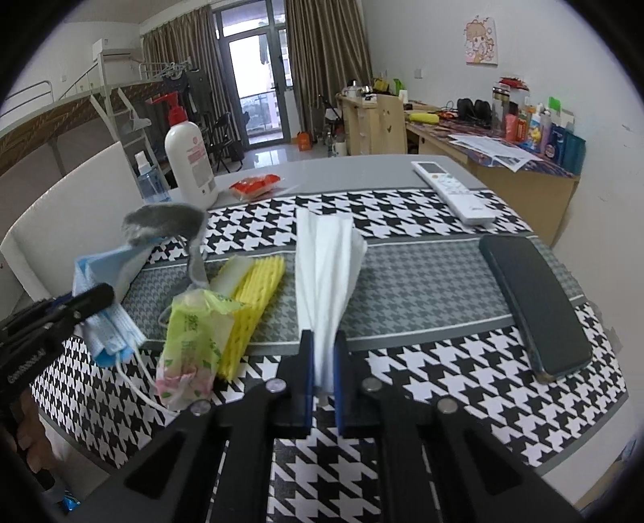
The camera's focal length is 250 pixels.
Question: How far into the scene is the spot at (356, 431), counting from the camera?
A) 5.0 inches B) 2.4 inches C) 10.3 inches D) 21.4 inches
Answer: B

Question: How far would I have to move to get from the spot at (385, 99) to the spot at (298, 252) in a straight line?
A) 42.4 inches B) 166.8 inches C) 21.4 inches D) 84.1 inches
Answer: A

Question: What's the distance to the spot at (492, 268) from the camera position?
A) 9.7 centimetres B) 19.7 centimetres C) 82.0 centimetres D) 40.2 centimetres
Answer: B

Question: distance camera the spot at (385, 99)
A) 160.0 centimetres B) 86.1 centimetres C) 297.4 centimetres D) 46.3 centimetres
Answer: B

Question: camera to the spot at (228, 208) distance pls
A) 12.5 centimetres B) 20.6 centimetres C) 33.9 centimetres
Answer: C

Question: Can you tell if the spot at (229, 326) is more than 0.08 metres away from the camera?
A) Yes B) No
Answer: A

